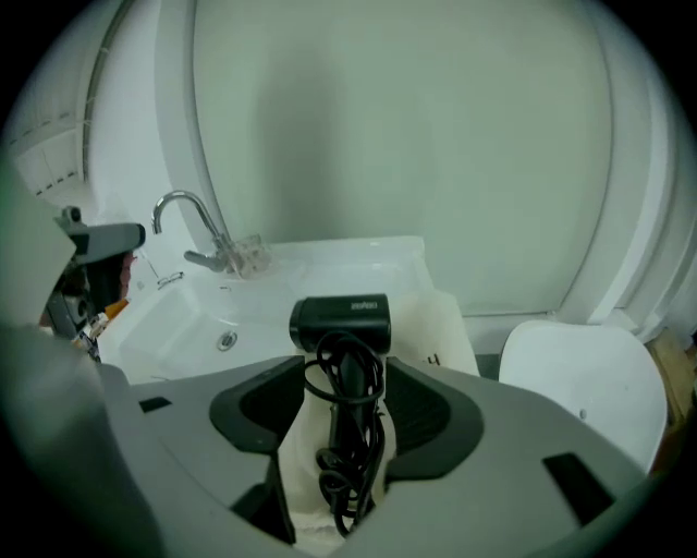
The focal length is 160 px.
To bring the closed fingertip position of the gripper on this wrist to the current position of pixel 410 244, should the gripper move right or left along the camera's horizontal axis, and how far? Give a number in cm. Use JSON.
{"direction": "right", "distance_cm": 14.4}

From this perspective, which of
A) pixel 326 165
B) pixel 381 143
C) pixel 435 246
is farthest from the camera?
pixel 435 246

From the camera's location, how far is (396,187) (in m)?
0.407

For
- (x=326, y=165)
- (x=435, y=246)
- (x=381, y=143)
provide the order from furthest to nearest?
(x=435, y=246), (x=326, y=165), (x=381, y=143)

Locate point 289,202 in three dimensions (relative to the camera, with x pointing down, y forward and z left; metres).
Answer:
(-0.247, 0.493, 0.193)

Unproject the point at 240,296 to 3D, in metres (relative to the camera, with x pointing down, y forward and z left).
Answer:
(0.054, 0.408, 0.301)

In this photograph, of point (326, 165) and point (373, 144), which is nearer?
point (373, 144)

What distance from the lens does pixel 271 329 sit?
426 millimetres

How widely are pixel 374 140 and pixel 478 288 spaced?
1.977 ft

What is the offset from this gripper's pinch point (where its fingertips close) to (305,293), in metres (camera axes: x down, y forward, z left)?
(-0.018, 0.250, 0.088)

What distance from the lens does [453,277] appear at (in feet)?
1.718

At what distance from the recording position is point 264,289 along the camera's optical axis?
388 mm

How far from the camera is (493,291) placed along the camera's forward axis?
1.691ft

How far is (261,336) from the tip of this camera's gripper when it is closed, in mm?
402

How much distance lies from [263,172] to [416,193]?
1.571 ft

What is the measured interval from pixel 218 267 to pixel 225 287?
0.082 metres

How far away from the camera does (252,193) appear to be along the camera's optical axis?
1.634 feet

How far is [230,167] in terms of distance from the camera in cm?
44.9

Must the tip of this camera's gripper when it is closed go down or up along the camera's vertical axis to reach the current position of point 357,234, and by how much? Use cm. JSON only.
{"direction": "up", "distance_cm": 18.9}

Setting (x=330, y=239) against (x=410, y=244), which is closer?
(x=410, y=244)

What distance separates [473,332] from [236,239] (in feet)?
3.492

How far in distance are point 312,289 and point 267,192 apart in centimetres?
38.8

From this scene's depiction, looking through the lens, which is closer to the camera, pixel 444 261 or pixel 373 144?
pixel 373 144

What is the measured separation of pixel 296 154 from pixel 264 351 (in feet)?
1.822

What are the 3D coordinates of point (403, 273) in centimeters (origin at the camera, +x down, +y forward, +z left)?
(-1.0, 33.7, -11.6)

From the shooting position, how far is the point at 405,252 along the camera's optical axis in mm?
354

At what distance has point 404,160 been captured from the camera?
1.187ft
